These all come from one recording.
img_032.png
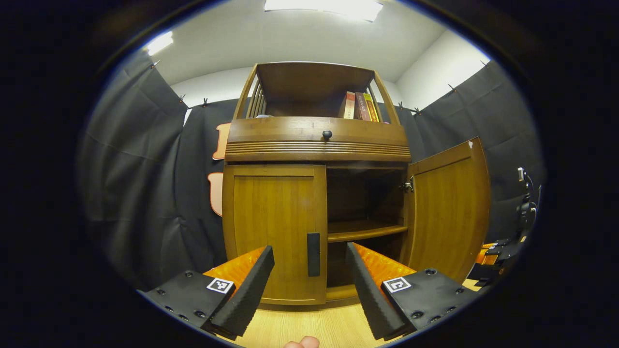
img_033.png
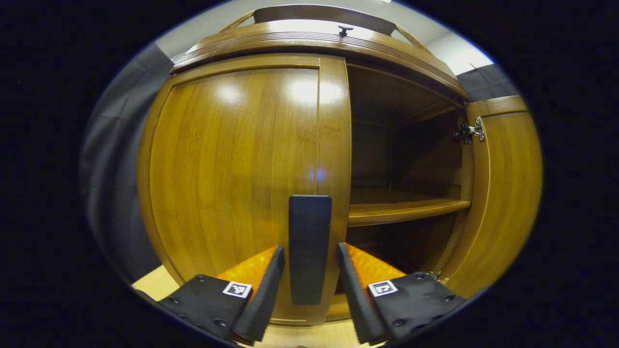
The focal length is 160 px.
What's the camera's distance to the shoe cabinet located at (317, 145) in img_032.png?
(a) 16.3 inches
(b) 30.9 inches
(a) 16.3 inches
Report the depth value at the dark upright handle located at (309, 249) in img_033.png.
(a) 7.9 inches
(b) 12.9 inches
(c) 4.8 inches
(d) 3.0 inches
(c) 4.8 inches
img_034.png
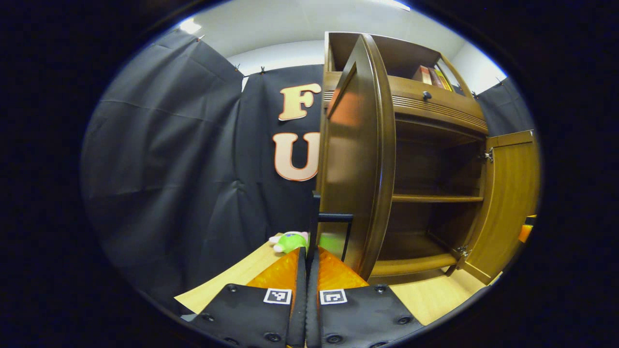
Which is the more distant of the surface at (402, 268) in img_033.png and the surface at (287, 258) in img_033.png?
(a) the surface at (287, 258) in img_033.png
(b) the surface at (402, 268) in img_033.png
(b) the surface at (402, 268) in img_033.png
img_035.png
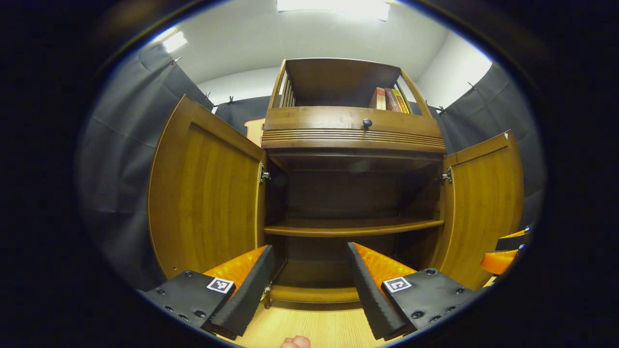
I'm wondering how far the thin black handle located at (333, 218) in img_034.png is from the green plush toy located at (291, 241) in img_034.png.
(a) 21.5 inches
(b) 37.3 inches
(a) 21.5 inches
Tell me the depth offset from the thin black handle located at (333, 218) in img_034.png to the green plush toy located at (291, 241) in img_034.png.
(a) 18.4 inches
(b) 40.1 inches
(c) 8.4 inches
(a) 18.4 inches
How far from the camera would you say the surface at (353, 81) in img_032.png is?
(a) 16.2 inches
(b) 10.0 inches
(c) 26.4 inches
(c) 26.4 inches
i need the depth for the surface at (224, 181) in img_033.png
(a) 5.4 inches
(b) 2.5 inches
(a) 5.4 inches
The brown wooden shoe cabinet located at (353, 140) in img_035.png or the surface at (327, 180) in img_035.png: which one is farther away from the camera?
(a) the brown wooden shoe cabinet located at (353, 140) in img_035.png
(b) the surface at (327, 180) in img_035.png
(b) the surface at (327, 180) in img_035.png
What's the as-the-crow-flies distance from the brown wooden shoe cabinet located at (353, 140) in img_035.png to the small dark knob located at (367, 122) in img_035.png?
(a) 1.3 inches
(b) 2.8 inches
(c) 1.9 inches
(b) 2.8 inches
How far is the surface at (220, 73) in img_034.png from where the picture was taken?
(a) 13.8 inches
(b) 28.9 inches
(b) 28.9 inches
